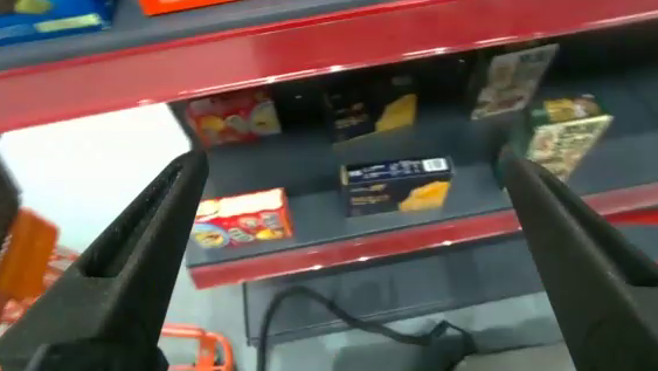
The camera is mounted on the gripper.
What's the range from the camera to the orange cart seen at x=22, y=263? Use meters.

About 0.356m.

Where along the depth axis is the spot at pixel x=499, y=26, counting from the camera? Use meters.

Estimated at 0.277m.

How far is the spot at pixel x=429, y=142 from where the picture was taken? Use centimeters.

I'd estimate 71.6cm.

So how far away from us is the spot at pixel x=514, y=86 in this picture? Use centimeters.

67.0cm.

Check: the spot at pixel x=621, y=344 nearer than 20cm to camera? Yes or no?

yes

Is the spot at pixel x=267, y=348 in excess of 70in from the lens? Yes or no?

no

